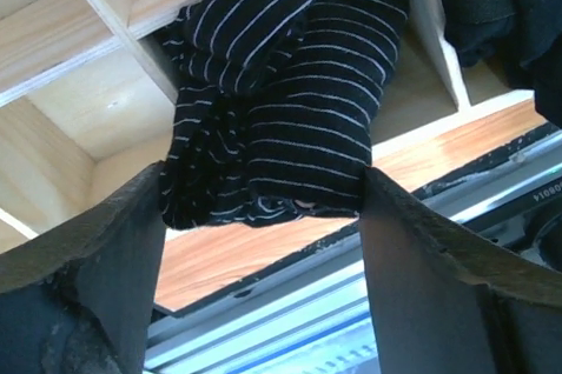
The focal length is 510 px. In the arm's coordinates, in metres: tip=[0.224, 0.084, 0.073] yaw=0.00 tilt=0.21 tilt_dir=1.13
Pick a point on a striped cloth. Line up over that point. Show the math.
Striped cloth: at (282, 47)
Going straight down, the gripper lands at: (263, 173)
Gap right in the picture ≈ 0.004 m
Gap up in the picture ≈ 0.039 m
Picture right, in the arm's axes = (cos(yaw), sin(yaw)) = (cos(0.00), sin(0.00)) = (1.000, 0.000)
Picture up, in the arm's axes = (-sin(yaw), cos(yaw)) = (0.000, 1.000)
Move = gap right · picture right + gap up · picture up = 0.004 · (1.000, 0.000) + 0.039 · (0.000, 1.000) = (0.004, 0.039) m
New position = tip + move = (0.224, 0.084) + (0.004, 0.039) = (0.228, 0.123) m
Distance to move = √(0.004² + 0.039²) = 0.039 m
Lined up before moving (within 0.02 m)? 0.039 ≥ 0.02, so no
